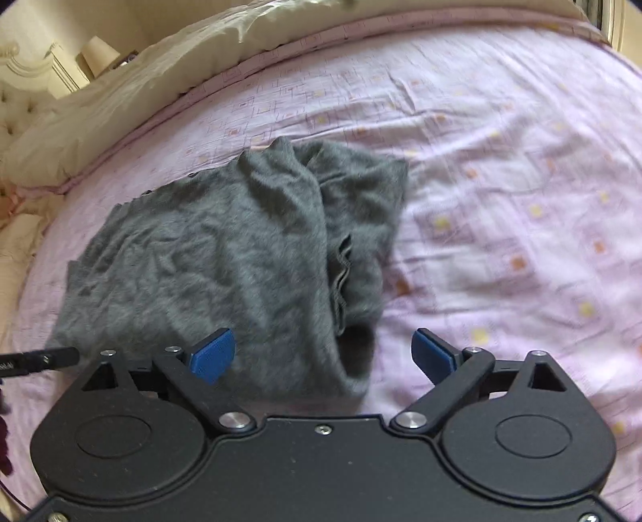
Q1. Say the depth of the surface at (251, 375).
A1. ~17.7 cm

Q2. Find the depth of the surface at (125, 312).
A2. ~22.6 cm

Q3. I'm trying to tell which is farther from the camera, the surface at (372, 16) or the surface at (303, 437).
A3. the surface at (372, 16)

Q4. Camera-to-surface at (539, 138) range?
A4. ~20.8 cm

